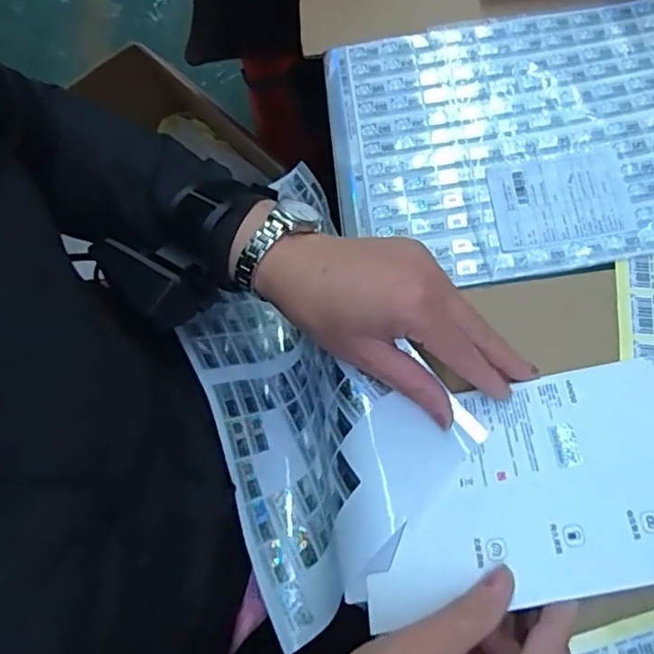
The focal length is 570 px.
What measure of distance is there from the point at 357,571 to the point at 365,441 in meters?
0.067

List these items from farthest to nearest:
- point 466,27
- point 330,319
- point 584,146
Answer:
point 466,27
point 584,146
point 330,319

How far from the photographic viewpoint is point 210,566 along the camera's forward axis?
1.127 ft

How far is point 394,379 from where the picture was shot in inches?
13.21

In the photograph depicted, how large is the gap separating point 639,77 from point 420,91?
0.177m

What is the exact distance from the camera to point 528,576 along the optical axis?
1.000 feet

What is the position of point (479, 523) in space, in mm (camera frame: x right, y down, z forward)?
(87, 108, 324)

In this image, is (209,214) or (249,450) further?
(249,450)

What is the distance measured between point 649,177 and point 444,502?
0.271 meters

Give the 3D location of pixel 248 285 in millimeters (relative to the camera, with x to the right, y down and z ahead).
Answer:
(-43, -26, 343)

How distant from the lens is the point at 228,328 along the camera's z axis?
0.435 metres

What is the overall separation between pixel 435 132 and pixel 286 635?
34.3cm

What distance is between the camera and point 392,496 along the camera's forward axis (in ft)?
1.098

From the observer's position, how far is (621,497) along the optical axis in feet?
1.006

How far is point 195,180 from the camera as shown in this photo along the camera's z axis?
356mm

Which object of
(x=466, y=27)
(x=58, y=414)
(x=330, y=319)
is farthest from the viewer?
(x=466, y=27)

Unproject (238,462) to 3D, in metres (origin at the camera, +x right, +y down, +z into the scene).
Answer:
(-0.051, 0.081, 0.385)

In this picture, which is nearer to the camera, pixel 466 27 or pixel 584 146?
pixel 584 146

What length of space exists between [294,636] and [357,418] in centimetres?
12.0

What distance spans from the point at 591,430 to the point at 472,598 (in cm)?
11.7

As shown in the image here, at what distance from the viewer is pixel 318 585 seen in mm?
362

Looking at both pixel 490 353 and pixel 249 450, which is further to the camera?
pixel 249 450

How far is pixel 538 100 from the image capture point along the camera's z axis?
0.410 metres
